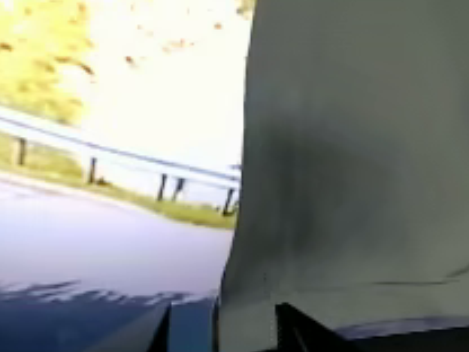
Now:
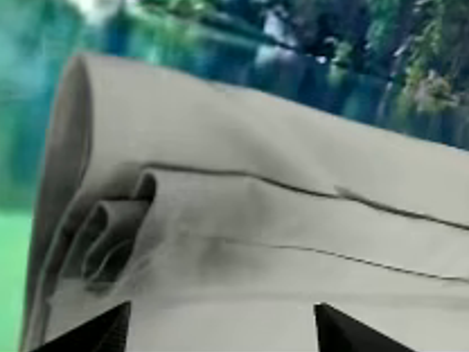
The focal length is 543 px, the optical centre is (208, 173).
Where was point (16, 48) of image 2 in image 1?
out of view
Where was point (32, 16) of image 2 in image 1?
out of view
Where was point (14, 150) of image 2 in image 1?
out of view
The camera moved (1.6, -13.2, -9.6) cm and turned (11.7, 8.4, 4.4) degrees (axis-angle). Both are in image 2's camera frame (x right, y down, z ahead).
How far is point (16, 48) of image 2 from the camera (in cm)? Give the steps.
Same point in image 1: out of view, so can't triangulate
Estimated depth ~ 18.4 cm
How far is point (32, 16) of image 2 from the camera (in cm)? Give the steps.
Same point in image 1: out of view, so can't triangulate
Estimated depth ~ 18.3 cm
